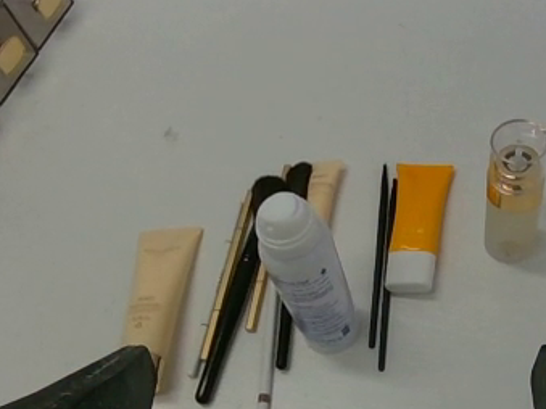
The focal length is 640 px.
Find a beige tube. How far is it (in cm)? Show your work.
Pixel: (160, 297)
Opposite edges: (129, 299), (184, 311)
Size in the image = √((184 - 129)² + (311 - 299)²) = 56 px
Physical size ≈ 4.2 cm
Depth = focal length × physical size / size in the image = 640 × 4.2 / 56 = 48.0 cm
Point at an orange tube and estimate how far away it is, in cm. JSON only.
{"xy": [421, 221], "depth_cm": 47.3}
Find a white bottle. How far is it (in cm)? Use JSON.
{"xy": [308, 272], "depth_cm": 35.5}
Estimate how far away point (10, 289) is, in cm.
52.6
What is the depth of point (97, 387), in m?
0.117
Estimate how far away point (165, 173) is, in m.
0.559
